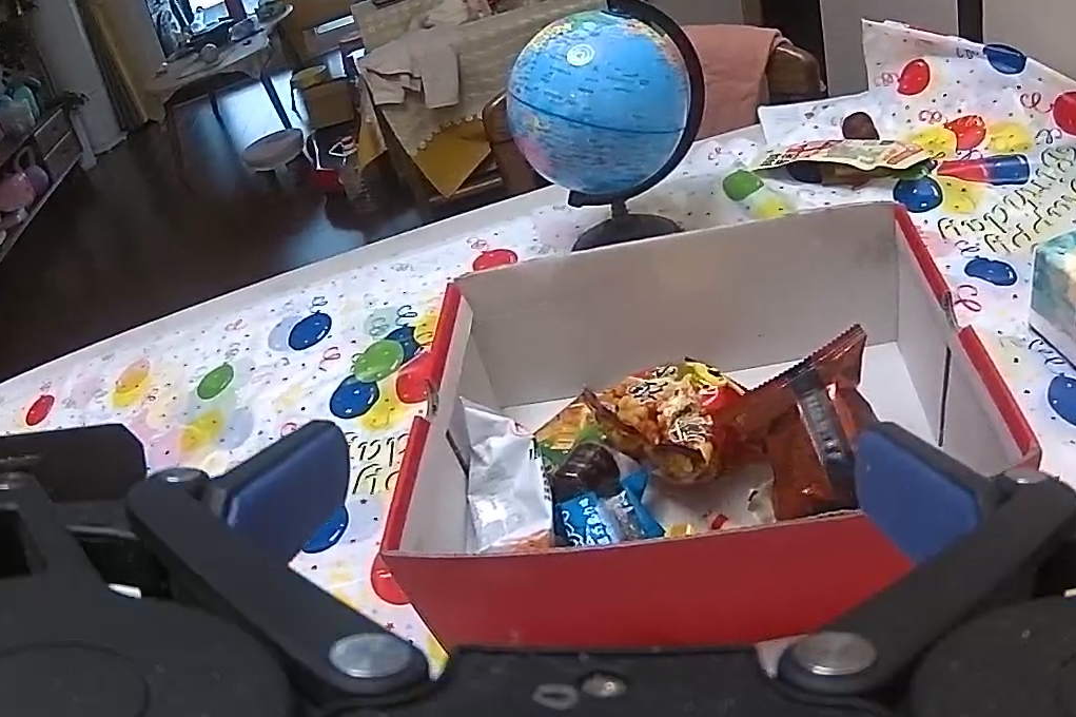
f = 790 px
The blue globe has a width of 134 millimetres.
The red box has a depth from the camera of 486 millimetres.
